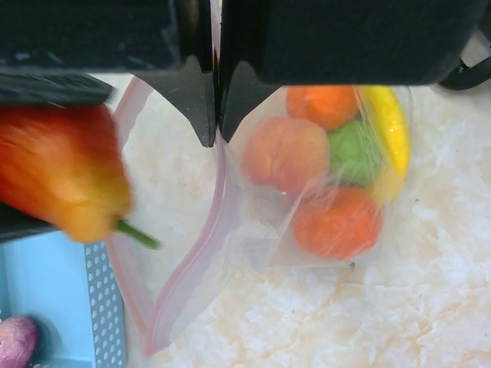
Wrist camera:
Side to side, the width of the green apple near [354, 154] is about 0.048 m.
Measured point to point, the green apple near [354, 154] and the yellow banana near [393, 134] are 0.040 m apart.
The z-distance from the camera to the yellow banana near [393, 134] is 0.314 m.
